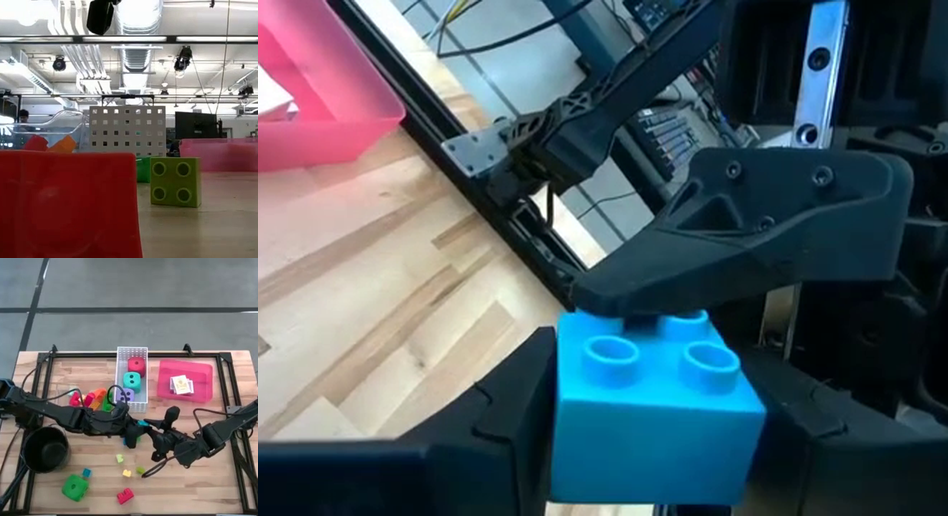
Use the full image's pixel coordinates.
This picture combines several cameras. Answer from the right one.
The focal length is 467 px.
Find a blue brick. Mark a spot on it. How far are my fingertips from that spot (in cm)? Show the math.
Where the fingertips would meet: pixel (633, 343), depth ≈ 11.0 cm
Blue brick: pixel (650, 406), depth ≈ 6.9 cm
Ahead = object depth - fingertip depth = 6.9 - 11.0 = -4.1 cm
Right of the fingertips ≈ -0.1 cm
Down from the fingertips ≈ 0.2 cm
Distance = √(ahead² + right² + down²) = √((-4.1)² + (-0.1)² + 0.2²) = 4.1 cm
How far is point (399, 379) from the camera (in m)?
0.358
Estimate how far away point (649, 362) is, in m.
0.081
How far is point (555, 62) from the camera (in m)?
1.978
